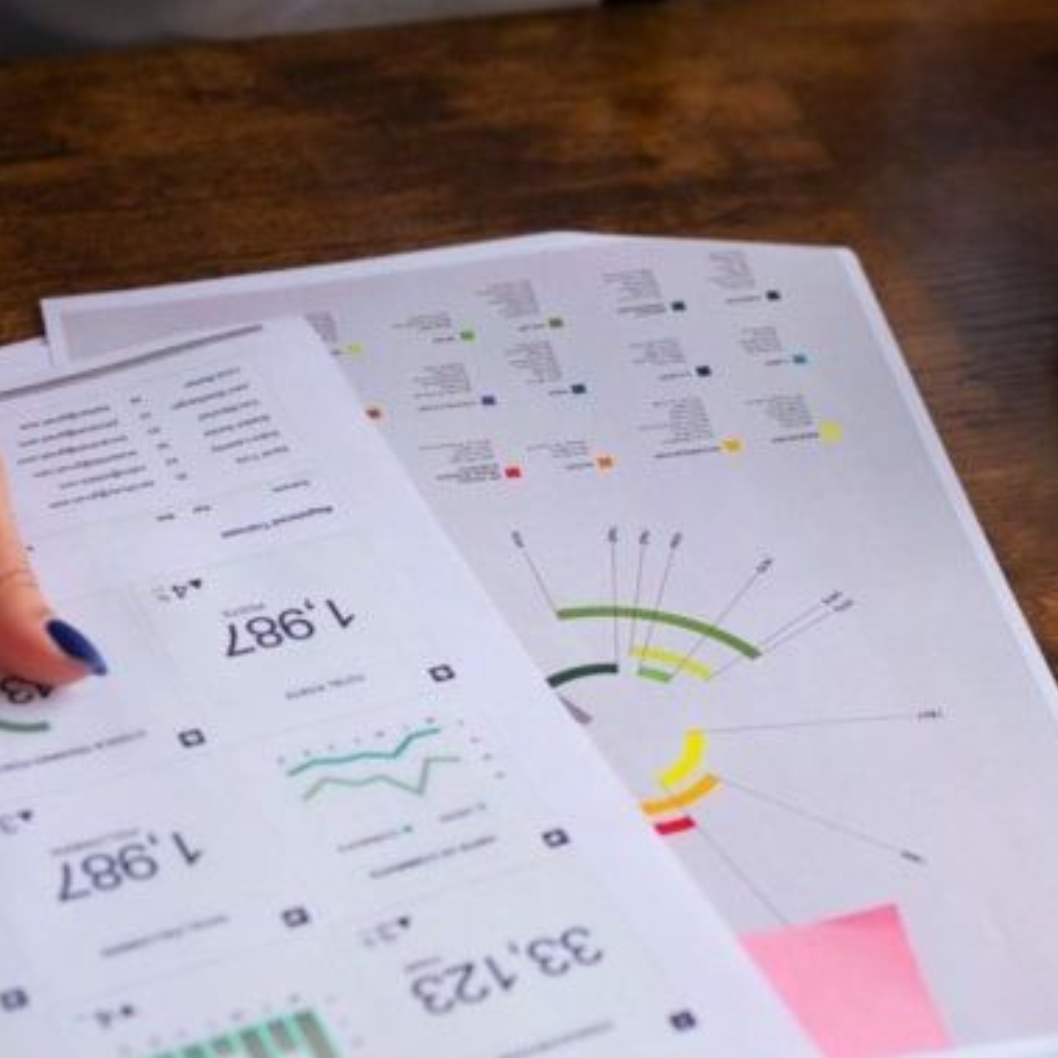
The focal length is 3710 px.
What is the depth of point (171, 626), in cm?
67.7
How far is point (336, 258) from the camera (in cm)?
76.7
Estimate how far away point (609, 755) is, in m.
0.670
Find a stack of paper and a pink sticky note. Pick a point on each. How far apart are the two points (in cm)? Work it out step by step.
Stack of paper: at (386, 824), depth ≈ 64.9 cm
Pink sticky note: at (852, 984), depth ≈ 64.2 cm
Offset across the image ≈ 8.6 cm
Depth offset = 64.9 - 64.2 = 0.7 cm
Straight-line distance = sqrt(offset across the image^2 + depth offset^2) = sqrt(8.6^2 + 0.7^2) = 8.6 cm
